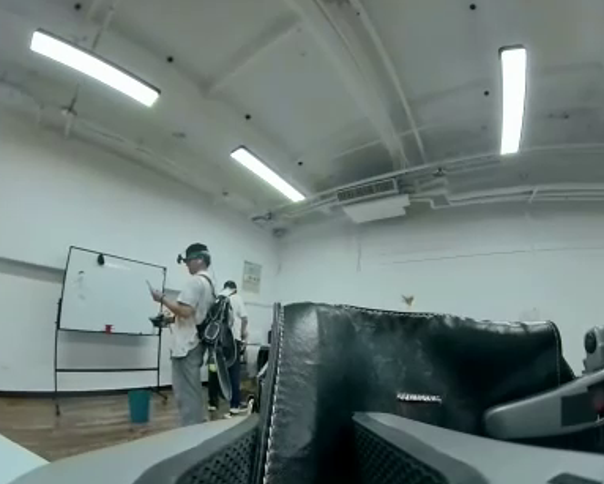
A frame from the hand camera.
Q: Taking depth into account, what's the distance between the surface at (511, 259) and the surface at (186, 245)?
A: Roughly 4.77 m
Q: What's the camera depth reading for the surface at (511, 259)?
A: Roughly 2.74 m
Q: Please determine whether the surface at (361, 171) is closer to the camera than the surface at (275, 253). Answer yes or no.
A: Yes
